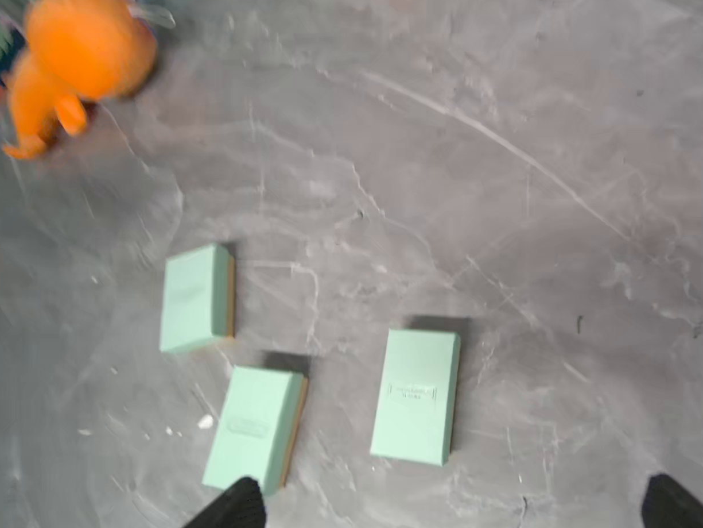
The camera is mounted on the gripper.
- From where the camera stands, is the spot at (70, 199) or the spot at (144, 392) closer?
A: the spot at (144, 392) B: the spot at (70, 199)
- A
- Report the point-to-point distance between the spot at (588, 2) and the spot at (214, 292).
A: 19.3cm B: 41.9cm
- B
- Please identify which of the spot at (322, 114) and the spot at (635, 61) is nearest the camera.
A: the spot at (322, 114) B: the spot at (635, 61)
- B
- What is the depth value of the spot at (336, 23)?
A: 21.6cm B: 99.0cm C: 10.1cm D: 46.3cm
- D
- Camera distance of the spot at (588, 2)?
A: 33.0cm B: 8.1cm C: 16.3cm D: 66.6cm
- A
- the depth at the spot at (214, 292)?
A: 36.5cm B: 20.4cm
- A
